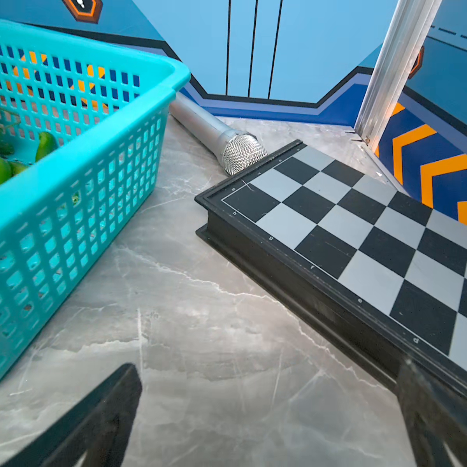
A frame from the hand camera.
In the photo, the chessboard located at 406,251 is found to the right of the gripper.
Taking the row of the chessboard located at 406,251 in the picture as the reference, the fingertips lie below it.
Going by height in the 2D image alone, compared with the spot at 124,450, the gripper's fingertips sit higher.
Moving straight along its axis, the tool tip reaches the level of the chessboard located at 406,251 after 11.5 centimeters.
